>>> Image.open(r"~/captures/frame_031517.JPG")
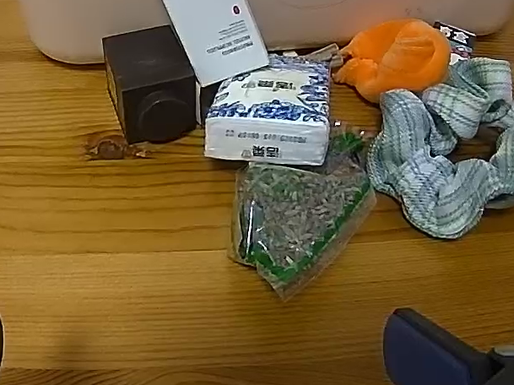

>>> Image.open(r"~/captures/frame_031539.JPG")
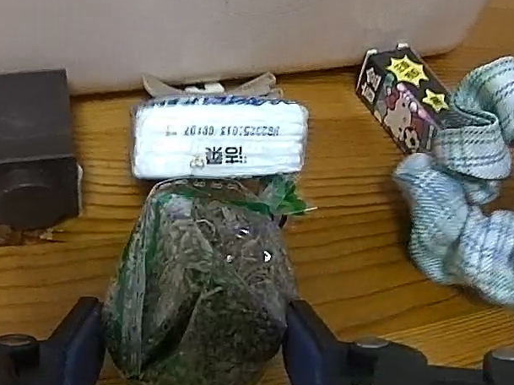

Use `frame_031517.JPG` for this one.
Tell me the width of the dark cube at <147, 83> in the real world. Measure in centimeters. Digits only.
3.5
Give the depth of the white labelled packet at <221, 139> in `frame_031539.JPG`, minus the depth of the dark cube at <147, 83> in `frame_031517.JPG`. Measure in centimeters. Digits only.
-9.7
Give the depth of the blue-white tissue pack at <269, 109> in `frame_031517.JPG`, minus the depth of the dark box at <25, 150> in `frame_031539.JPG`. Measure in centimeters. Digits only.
5.6
